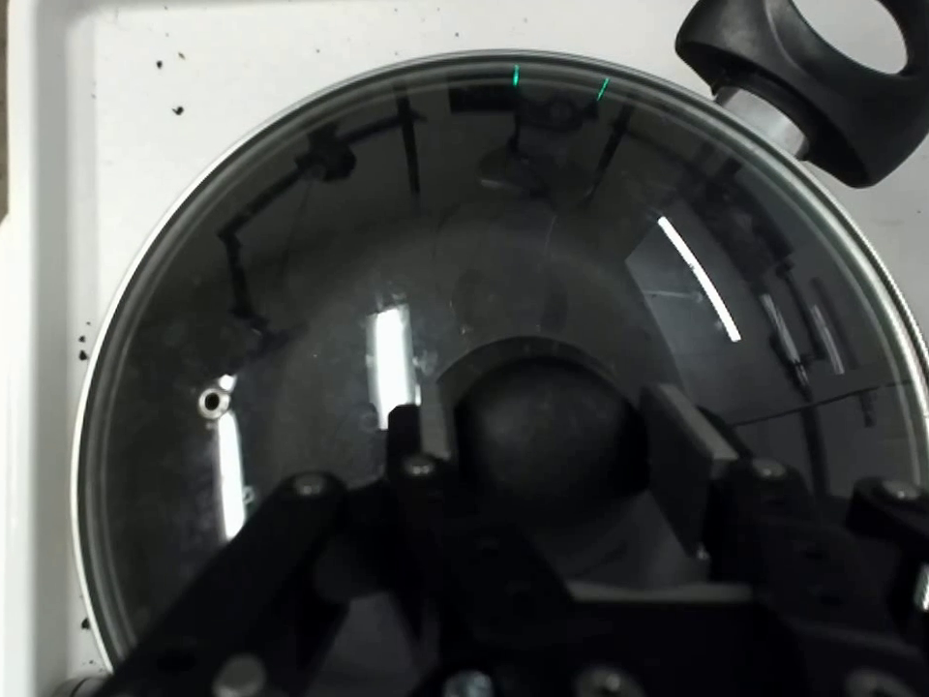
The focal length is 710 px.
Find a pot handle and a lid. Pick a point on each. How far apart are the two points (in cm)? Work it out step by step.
Pot handle: at (861, 109), depth ≈ 21.9 cm
Lid: at (504, 204), depth ≈ 22.6 cm
Offset across the image ≈ 11.2 cm
Depth offset = 22.6 − 21.9 = 0.7 cm
Distance = √(offset across the image² + depth offset²) = √(11.2² + 0.7²) = 11.2 cm
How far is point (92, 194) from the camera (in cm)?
33.1
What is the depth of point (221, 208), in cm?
21.3
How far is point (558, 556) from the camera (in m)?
0.159
